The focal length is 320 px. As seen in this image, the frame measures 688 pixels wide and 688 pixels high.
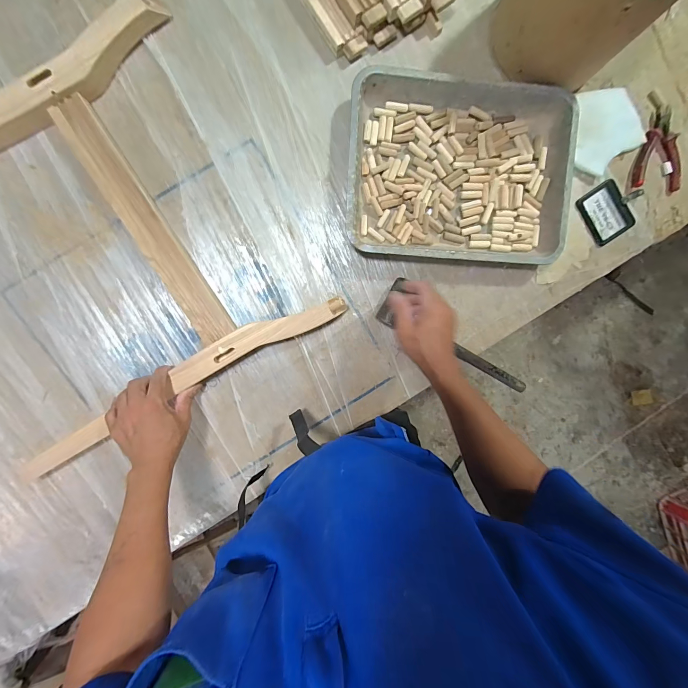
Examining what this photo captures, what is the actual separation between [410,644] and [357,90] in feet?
2.125

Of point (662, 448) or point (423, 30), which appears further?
point (662, 448)

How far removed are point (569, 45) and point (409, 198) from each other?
0.299 meters

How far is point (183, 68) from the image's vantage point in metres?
0.515

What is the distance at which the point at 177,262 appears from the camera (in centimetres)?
52.2

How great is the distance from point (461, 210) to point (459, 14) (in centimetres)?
32.2

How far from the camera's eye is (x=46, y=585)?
59.3 cm

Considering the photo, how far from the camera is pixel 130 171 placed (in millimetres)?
511

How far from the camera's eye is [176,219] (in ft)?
1.777

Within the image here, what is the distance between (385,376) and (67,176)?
637 millimetres

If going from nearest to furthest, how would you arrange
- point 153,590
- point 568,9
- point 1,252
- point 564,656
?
point 564,656, point 153,590, point 568,9, point 1,252

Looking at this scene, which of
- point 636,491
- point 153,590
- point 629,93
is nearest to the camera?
point 153,590

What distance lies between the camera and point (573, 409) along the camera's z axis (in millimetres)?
1459

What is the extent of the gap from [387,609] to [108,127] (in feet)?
2.397

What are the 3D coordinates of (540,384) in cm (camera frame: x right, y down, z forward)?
(89.3, 18.3, 143.9)

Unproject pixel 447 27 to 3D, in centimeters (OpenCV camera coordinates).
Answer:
(17.6, -54.1, 54.2)

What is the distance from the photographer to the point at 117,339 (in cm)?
55.5

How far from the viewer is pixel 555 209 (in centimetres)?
56.4

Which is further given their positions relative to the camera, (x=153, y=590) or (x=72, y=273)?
(x=72, y=273)

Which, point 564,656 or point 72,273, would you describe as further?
point 72,273

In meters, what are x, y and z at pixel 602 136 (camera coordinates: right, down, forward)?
(0.474, -0.381, 0.582)

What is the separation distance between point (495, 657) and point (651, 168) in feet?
2.753

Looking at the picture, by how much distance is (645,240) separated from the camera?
0.613 metres
